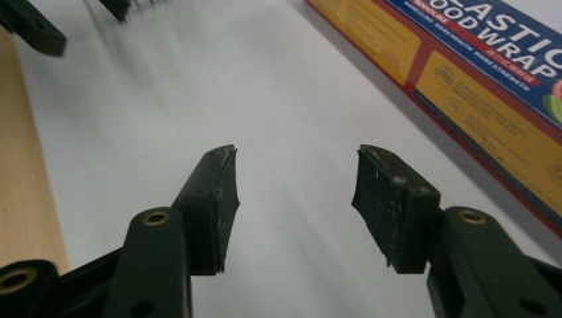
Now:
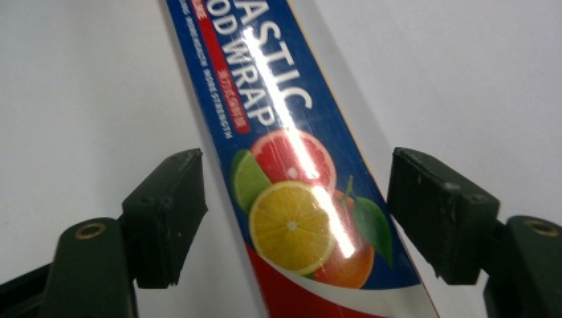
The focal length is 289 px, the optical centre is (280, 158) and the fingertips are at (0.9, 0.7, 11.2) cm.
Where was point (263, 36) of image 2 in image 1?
[502, 24]
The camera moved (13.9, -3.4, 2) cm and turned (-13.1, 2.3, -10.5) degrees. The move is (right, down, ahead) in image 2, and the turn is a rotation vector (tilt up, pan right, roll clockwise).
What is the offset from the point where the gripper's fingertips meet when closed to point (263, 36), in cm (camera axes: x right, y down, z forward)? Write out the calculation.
In image 1: (502, 24)
Lens distortion: small
Corrected for the turn = (502, 24) rotated by (13.1, -2.3, 10.5) degrees = (539, -11)
Parallax in x = 539 - 263 = 276 px
Pixels from centre = 539 - 280 = 259 px
Depth = (focal length * move right - pixels from centre * move ahead) / parallax = (289 * 13.9 - 259 * 2) / 276 = (4017.1 - 518) / 276 = 3499.1 / 276 = 12.7 cm
Right of the camera = (x - centre x) * depth / focal length = (263 - 280) * 12.7 / 289 = -0.7 cm
Down from the camera = (y - centre y) * depth / focal length = (36 - 158) * 12.7 / 289 = -5.4 cm
From the fingertips = (right, down, depth) - fingertips = (-0.7, -5.4, 12.7) - (0.9, 0.7, 11.2) = (-1.6, -6.1, 1.5) cm
Would closing now pinch that exact spot? no
